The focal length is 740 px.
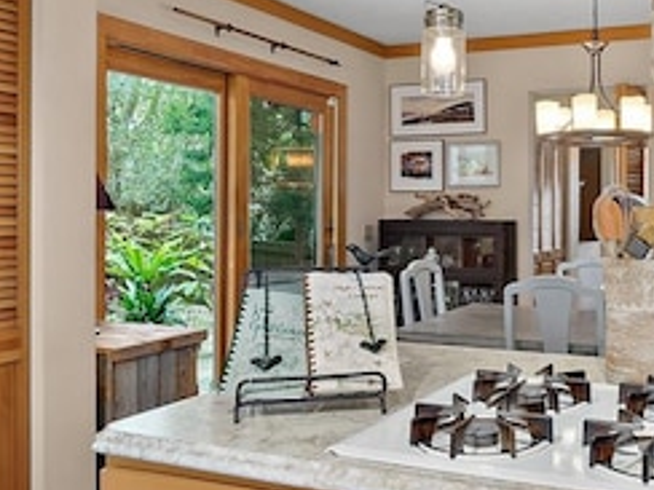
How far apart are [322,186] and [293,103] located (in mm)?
574

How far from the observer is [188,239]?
153 inches

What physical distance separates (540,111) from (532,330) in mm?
1086

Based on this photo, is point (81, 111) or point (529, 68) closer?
point (81, 111)

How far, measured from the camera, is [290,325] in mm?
1397

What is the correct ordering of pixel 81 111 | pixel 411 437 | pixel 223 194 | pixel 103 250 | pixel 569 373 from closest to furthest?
pixel 411 437 < pixel 569 373 < pixel 81 111 < pixel 103 250 < pixel 223 194

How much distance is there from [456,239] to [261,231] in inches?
53.0

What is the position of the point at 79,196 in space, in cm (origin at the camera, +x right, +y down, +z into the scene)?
(-68, -15, 238)

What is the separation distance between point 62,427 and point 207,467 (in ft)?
4.39

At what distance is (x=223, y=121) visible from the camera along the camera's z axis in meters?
4.06

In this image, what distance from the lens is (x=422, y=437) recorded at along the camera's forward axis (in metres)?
1.11

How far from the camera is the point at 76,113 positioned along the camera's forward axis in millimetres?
2354

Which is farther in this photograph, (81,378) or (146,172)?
(146,172)

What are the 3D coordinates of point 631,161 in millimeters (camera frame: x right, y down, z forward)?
(1891, -517, 4300)

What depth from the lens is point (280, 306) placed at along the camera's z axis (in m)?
1.40

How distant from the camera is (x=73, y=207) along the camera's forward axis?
2.37m

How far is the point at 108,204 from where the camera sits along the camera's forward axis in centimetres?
306

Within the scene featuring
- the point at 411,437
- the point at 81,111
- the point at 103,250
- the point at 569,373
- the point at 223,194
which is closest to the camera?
the point at 411,437

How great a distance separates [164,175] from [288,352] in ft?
8.29

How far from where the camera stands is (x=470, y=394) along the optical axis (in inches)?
52.9

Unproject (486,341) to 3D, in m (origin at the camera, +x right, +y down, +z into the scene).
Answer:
(0.64, 0.38, 2.90)

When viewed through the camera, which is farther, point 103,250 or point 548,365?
point 103,250

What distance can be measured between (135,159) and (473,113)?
2250 millimetres
